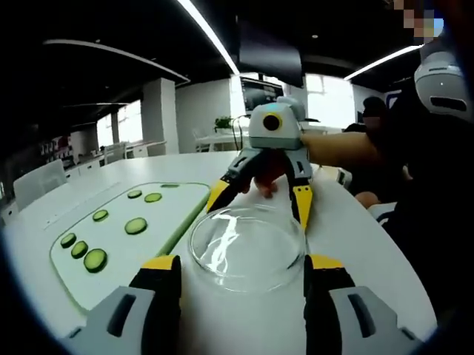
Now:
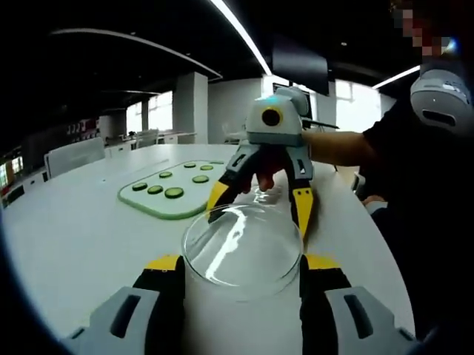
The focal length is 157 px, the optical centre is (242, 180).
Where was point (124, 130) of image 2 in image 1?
[96, 145]
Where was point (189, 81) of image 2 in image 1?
[156, 88]
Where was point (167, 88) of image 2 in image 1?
[135, 97]
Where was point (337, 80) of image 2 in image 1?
[307, 74]
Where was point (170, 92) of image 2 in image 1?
[138, 101]
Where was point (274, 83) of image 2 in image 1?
[242, 78]
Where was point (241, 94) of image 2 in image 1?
[210, 97]
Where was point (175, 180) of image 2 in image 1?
[110, 226]
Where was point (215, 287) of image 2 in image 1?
moved
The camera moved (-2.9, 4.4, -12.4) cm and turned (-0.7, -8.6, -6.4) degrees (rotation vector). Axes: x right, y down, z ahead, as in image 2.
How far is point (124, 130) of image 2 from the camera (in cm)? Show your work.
Same point in image 1: (96, 145)
Lens distortion: too large to triangulate
Depth by eye ~ 488.1 cm
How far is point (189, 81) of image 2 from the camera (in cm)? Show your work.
Same point in image 1: (156, 88)
Lens distortion: too large to triangulate
Depth by eye ~ 366.8 cm
